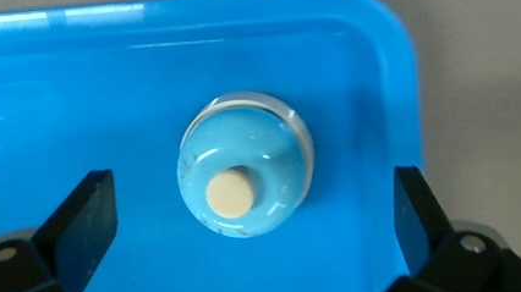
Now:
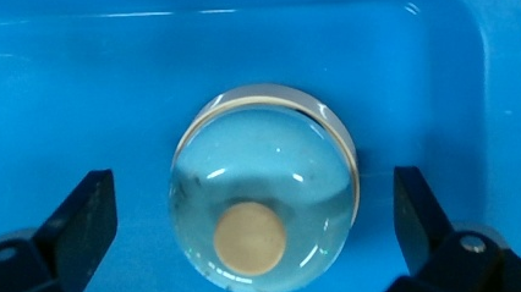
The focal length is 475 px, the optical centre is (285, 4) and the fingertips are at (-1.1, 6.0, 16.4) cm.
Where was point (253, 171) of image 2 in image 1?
[234, 150]
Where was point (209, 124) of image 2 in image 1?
[205, 119]
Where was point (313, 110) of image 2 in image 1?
[276, 108]
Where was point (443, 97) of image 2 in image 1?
[365, 95]
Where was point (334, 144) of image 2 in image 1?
[290, 132]
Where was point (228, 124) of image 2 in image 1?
[216, 119]
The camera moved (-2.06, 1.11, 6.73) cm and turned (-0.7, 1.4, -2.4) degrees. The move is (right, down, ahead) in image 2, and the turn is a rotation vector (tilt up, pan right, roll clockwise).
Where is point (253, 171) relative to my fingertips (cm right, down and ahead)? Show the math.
Match in image 1: (234, 150)
Lens distortion: small
Without the rotation = (234, 150) rotated by (0.7, -1.4, 2.4) degrees = (216, 142)
Shift in x = 216 - 253 = -37 px
Pixels from centre = 216 - 285 = -69 px
Depth = (focal length · move right - pixels from centre · move ahead) / shift = (475 · (-2.06) - (-69) · 6.73) / (-37) = (-978.5 - (-464.37)) / (-37) = -514.13 / (-37) = 13.9 cm
Right of the camera = (x - centre x) · depth / focal length = (253 - 285) · 13.9 / 475 = -0.9 cm
Down from the camera = (y - centre y) · depth / focal length = (171 - 4) · 13.9 / 475 = 4.9 cm
From the fingertips = (right, down, depth) - fingertips = (-0.9, 4.9, 13.9) - (-1.1, 6.0, 16.4) = (0.2, -1.1, -2.5) cm
Would the fingertips close on that exact spot? maybe
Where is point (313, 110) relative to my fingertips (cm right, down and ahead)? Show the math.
Match in image 1: (276, 108)
Lens distortion: small
Without the rotation = (276, 108) rotated by (0.7, -1.4, 2.4) degrees = (260, 101)
Shift in x = 260 - 313 = -53 px
Pixels from centre = 260 - 285 = -25 px
Depth = (focal length · move right - pixels from centre · move ahead) / shift = (475 · (-2.06) - (-25) · 6.73) / (-53) = (-978.5 - (-168.25)) / (-53) = -810.25 / (-53) = 15.3 cm
Right of the camera = (x - centre x) · depth / focal length = (313 - 285) · 15.3 / 475 = 0.9 cm
Down from the camera = (y - centre y) · depth / focal length = (110 - 4) · 15.3 / 475 = 3.4 cm
From the fingertips = (right, down, depth) - fingertips = (0.9, 3.4, 15.3) - (-1.1, 6.0, 16.4) = (2.0, -2.6, -1.1) cm
Would the fingertips close on that exact spot? no
